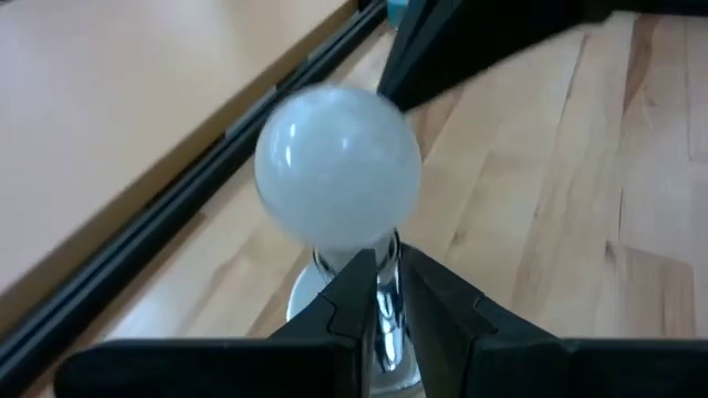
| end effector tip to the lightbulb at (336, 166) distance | 3 centimetres |
